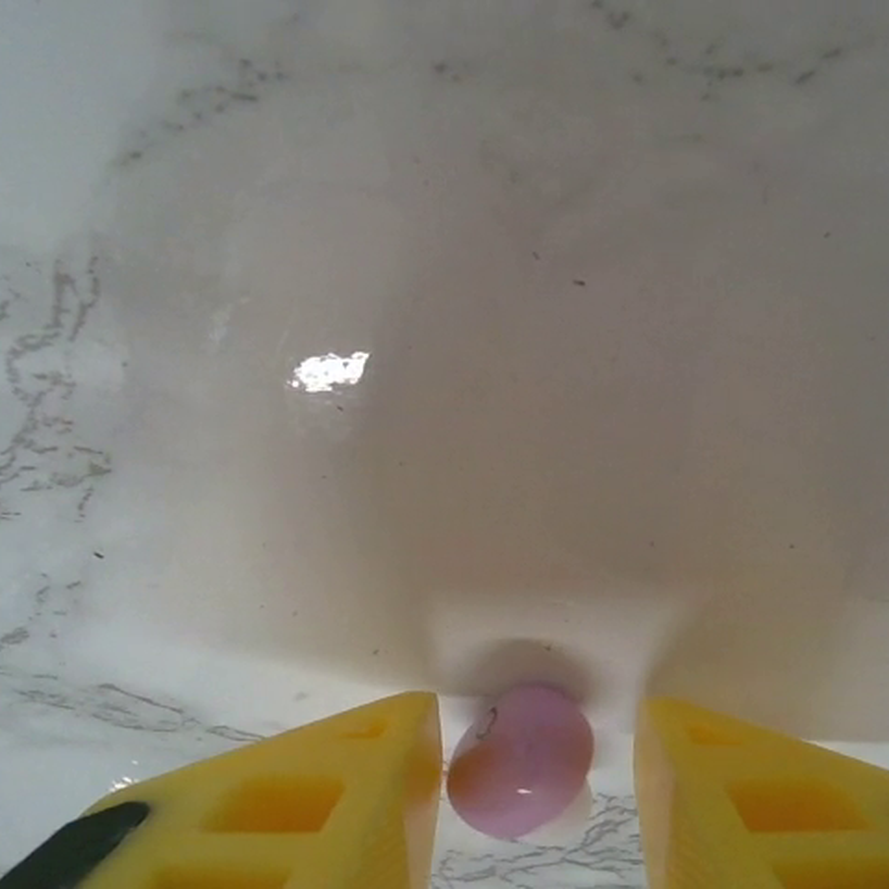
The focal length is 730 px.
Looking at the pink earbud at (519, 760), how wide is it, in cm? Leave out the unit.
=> 1.7
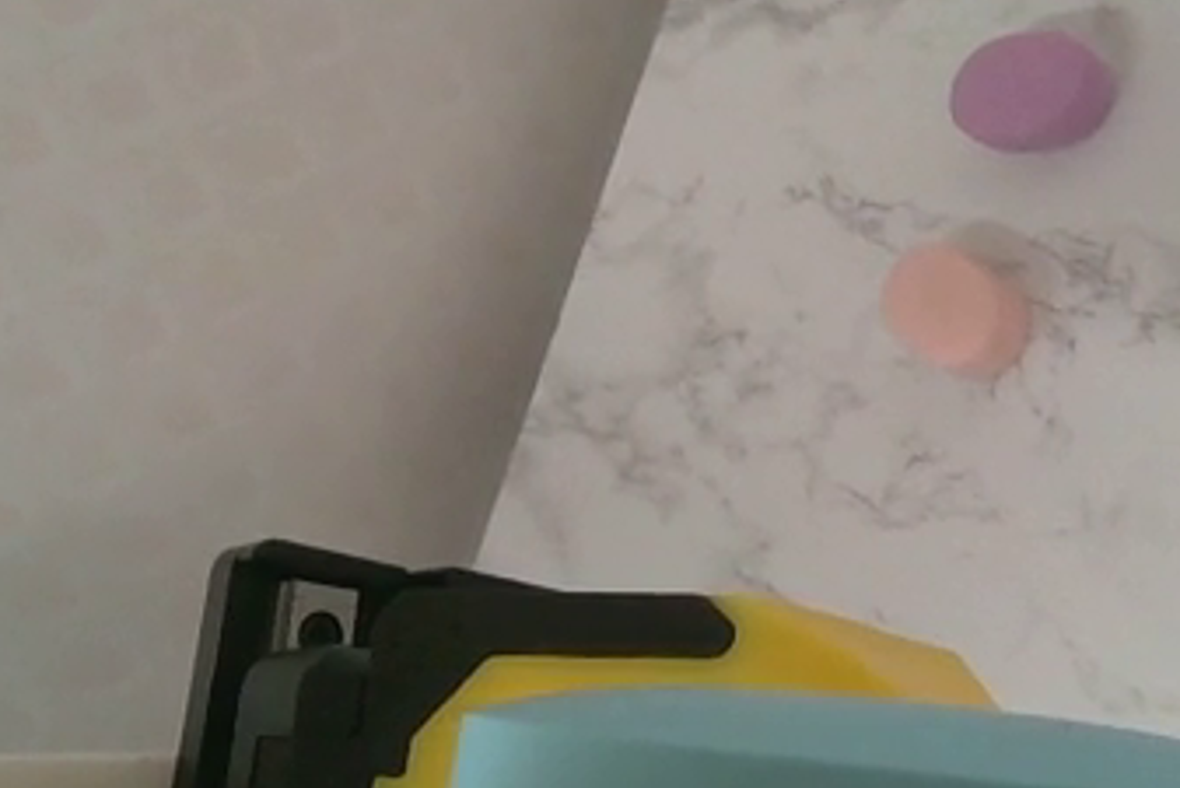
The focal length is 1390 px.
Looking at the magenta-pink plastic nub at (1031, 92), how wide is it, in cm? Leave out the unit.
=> 6.3
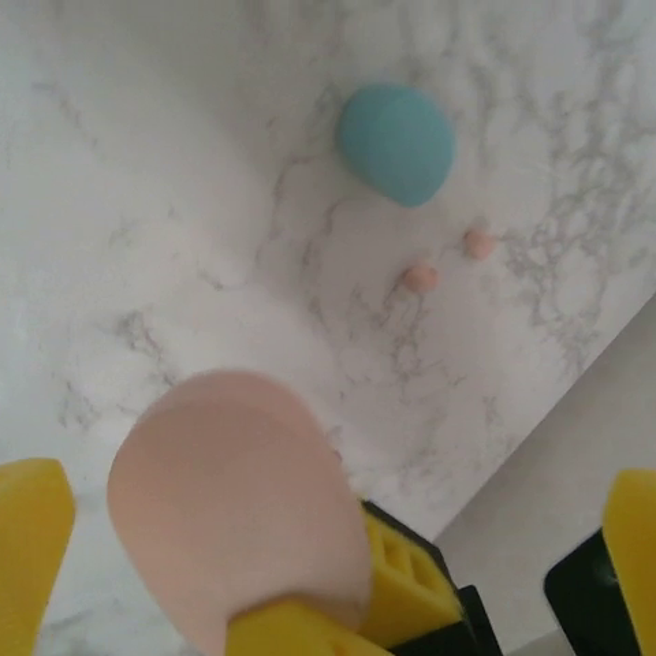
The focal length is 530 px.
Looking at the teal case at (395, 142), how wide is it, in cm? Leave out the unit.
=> 4.1
